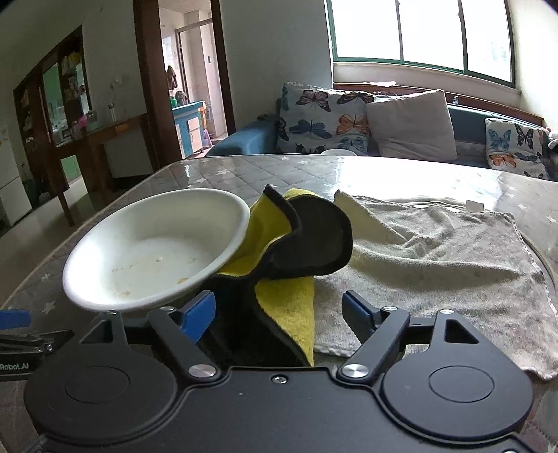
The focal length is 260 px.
> Between the surface at (x=462, y=324) and the surface at (x=425, y=49), which is further from where the shot was taken?
the surface at (x=425, y=49)
> Check which of the surface at (x=81, y=220) and the surface at (x=370, y=300) is farther from the camera.
the surface at (x=81, y=220)
> How far back from the lens is the surface at (x=398, y=257)?
22.6 centimetres
> Give me the range from the camera to the surface at (x=128, y=240).
30.3 centimetres
> How far away does the surface at (x=385, y=220) sit from the point where this was shot?
29.8 centimetres
> What's the straight distance from the surface at (x=425, y=49) over to the surface at (x=81, y=220)?
365.5 centimetres
> Estimate, in the real 3D scene, the distance from the surface at (x=385, y=220) to the surface at (x=128, y=240).
32.9 centimetres
